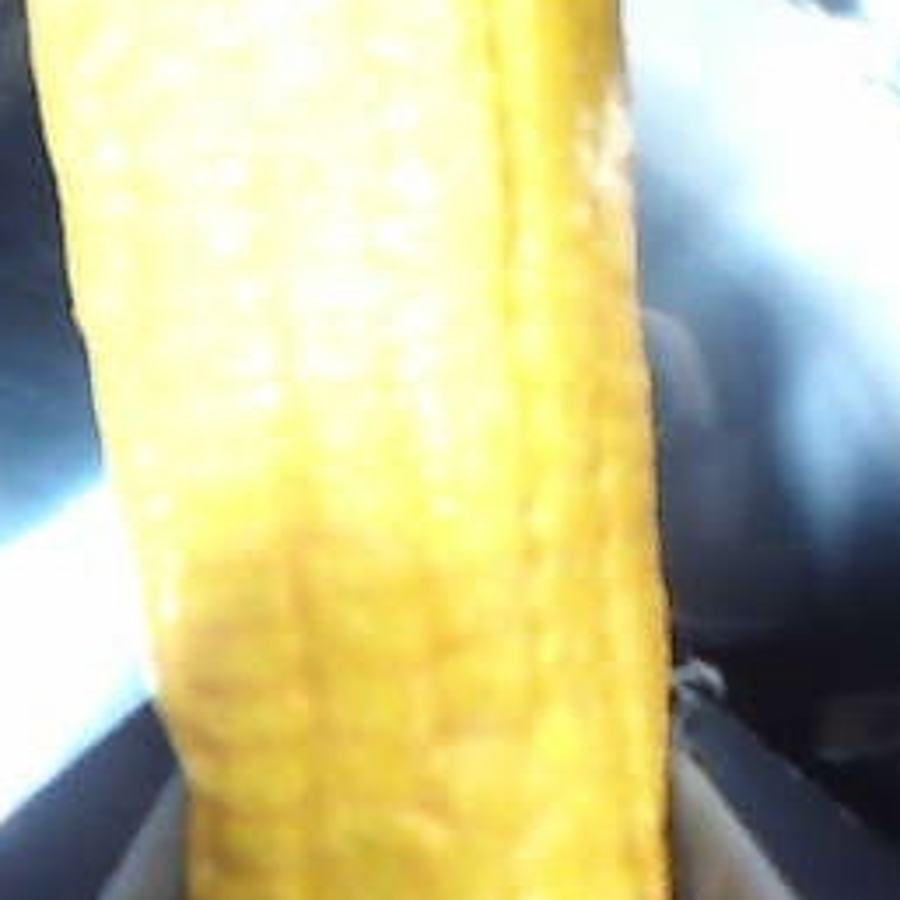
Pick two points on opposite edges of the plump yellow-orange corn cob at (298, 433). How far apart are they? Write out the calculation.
Physical size ≈ 3.4 cm
Edges: (106, 447), (647, 408)
Size in pixels = √((647 − 106)² + (447 − 408)²) = 542 px
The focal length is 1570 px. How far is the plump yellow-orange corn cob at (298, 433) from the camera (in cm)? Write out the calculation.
Depth = focal length × physical size ÷ size in pixels = 1570 × 3.4 ÷ 542 = 9.8 cm
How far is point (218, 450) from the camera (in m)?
0.093
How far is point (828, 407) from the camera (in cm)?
17.2
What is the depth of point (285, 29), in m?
0.090
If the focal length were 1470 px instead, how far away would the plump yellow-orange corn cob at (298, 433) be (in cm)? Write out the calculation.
Depth = focal length × physical size ÷ size in pixels = 1470 × 3.4 ÷ 542 = 9.2 cm
